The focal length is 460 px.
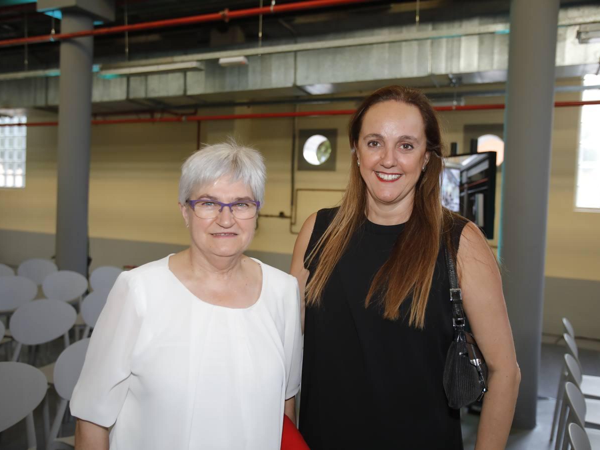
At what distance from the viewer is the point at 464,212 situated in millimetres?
4285

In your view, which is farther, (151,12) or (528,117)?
(151,12)

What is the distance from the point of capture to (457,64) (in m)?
5.20

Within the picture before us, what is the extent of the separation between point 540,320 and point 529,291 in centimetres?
29

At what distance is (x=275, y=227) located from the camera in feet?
27.8

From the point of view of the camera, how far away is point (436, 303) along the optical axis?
1.37 metres

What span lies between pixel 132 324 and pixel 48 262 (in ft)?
16.3

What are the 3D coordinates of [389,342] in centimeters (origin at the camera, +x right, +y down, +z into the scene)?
(27, 35, 139)

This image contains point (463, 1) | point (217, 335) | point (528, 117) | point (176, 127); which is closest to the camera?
point (217, 335)

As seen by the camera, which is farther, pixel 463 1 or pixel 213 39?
pixel 213 39

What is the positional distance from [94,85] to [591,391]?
773 centimetres

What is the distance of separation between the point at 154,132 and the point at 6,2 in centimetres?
369

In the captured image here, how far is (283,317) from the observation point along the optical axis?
146cm

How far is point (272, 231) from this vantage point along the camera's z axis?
8503 millimetres

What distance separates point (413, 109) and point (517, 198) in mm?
2783

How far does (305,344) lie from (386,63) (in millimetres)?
4701

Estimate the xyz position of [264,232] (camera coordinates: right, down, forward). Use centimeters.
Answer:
(-66, 14, 858)

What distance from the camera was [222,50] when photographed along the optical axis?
672 centimetres

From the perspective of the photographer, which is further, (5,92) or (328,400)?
(5,92)

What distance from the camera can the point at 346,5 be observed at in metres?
6.20

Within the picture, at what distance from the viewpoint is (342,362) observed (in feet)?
4.73

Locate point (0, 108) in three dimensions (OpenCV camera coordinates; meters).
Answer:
(-5.44, -2.12, 8.47)

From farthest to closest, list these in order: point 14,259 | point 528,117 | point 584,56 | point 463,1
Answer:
1. point 14,259
2. point 463,1
3. point 584,56
4. point 528,117
